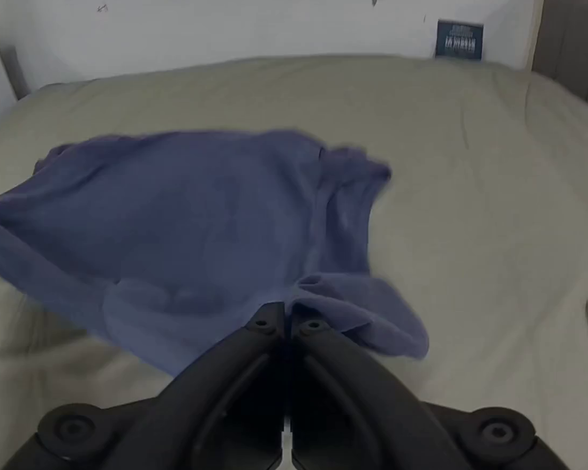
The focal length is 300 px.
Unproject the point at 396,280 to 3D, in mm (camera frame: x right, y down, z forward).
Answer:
(102, 48, 296)

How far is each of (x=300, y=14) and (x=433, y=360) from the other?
96.7cm

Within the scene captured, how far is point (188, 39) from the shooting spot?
854 millimetres

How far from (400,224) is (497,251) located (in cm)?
12.1

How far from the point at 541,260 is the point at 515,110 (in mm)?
408

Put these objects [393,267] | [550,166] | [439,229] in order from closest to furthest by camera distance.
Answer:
1. [393,267]
2. [439,229]
3. [550,166]

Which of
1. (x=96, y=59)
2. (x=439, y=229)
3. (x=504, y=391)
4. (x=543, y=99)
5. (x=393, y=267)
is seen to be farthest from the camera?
(x=96, y=59)

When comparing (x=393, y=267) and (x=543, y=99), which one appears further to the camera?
(x=543, y=99)

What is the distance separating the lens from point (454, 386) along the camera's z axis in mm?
222

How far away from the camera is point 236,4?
759mm

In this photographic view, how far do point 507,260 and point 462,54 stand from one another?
89.1 cm

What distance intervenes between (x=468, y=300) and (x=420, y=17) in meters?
0.916

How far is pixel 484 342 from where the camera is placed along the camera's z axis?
241mm

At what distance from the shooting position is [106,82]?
824 mm

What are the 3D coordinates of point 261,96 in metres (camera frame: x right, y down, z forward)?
(-0.072, -0.294, 0.601)

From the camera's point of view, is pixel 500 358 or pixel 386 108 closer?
pixel 500 358

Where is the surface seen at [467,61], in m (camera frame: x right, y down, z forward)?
(0.586, -0.546, 0.782)

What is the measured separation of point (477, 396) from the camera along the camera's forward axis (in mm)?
212

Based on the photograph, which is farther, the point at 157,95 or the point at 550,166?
the point at 157,95

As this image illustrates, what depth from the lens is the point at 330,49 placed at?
0.858 metres

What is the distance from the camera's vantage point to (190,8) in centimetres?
77.0

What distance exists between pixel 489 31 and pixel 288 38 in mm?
708

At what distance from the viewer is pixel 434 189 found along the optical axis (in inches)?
14.62
